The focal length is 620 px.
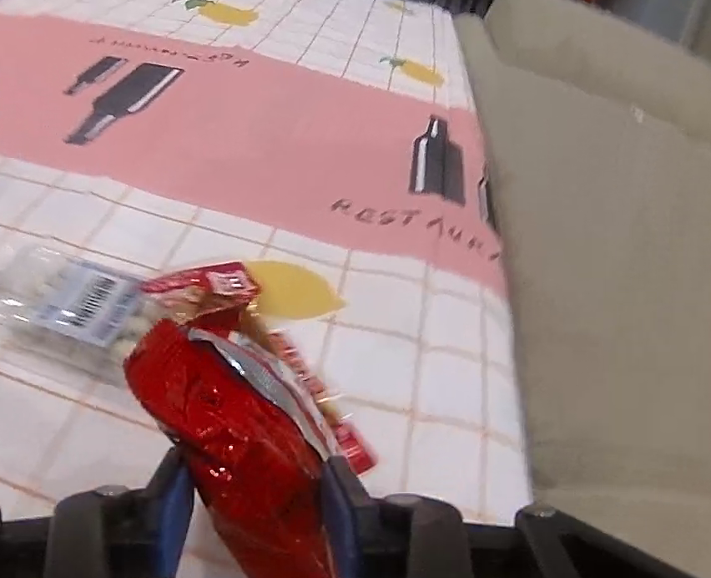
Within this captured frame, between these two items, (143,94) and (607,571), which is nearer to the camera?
(607,571)

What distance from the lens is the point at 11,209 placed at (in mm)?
328

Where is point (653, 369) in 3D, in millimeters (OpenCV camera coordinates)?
(202, 51, 386)

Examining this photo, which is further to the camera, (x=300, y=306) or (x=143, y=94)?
(x=143, y=94)

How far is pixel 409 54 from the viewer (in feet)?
2.359

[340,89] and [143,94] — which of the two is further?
[340,89]

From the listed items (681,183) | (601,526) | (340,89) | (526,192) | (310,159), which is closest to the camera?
(601,526)

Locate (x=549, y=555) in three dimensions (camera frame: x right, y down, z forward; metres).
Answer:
(0.028, 0.036, 0.079)

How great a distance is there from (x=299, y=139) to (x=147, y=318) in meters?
0.246

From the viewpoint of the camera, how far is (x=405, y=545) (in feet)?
0.310

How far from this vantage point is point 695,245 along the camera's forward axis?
534mm

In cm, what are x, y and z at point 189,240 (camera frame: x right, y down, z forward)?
(-9.3, -2.8, 34.5)

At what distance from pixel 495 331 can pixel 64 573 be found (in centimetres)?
31.1

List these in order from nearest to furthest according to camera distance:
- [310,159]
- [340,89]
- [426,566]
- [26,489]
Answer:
[426,566]
[26,489]
[310,159]
[340,89]

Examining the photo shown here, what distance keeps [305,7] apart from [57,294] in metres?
0.642

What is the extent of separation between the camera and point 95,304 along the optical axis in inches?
10.47

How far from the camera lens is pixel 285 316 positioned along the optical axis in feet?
1.041

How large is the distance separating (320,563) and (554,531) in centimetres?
6.0

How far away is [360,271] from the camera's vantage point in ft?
1.192

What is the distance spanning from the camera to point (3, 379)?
0.240 metres

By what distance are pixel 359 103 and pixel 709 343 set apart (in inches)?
14.18

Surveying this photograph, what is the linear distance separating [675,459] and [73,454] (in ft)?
1.074

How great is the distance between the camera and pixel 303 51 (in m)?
0.635
